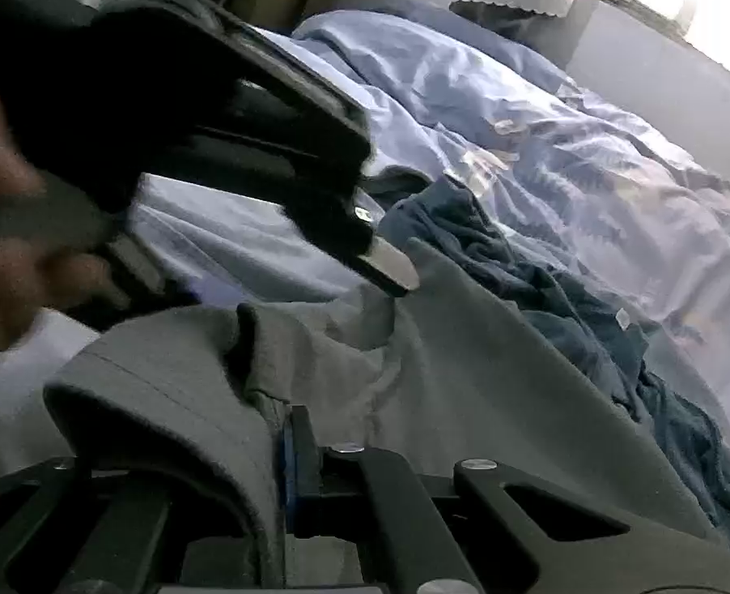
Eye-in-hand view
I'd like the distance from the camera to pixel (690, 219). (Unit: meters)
0.863 m
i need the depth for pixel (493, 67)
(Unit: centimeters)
108.1 cm
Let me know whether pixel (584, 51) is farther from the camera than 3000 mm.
no
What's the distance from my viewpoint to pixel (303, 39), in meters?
1.141 m
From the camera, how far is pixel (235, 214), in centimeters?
42.7 cm
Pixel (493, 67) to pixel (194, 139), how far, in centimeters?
103.8 cm
